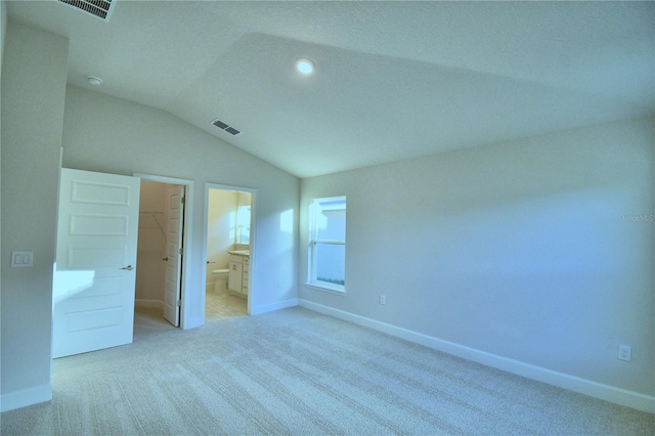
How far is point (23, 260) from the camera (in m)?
2.334
